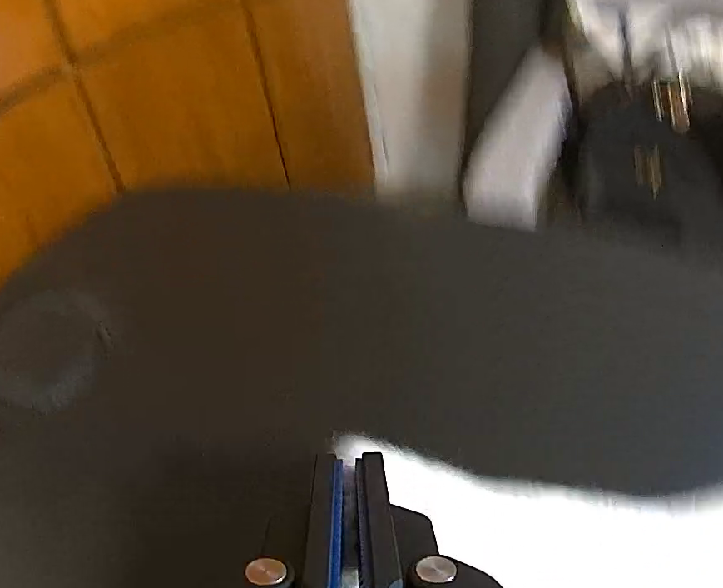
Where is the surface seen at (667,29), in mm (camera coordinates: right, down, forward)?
(454, -401, 590)

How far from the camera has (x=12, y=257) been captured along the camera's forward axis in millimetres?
524

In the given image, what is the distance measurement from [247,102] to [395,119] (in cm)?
52.1

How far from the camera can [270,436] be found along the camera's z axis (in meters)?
0.266

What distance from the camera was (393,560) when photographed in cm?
7.8

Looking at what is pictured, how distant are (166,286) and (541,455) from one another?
30.6 centimetres

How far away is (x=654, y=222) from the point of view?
1.845ft

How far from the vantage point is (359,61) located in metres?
1.206

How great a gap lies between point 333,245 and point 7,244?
0.423 m

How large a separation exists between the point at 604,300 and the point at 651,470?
12.9cm

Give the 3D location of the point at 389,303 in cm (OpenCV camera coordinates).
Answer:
(1.9, 0.6, 33.8)

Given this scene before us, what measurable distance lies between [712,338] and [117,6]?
775 millimetres

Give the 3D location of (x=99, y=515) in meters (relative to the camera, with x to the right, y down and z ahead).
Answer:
(-0.141, 0.117, 0.231)

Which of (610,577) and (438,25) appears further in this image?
(438,25)

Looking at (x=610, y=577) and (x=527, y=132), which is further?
(x=527, y=132)

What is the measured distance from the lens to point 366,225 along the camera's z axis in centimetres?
42.0

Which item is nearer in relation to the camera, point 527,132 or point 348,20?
point 527,132

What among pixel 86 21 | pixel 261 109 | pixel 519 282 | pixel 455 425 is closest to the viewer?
pixel 455 425

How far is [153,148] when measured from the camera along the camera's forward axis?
0.712 metres

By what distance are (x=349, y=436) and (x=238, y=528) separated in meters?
0.075

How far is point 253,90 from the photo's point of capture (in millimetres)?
893

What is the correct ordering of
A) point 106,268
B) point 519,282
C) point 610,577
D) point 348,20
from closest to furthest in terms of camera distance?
1. point 610,577
2. point 519,282
3. point 106,268
4. point 348,20

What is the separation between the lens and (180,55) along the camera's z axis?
716 millimetres
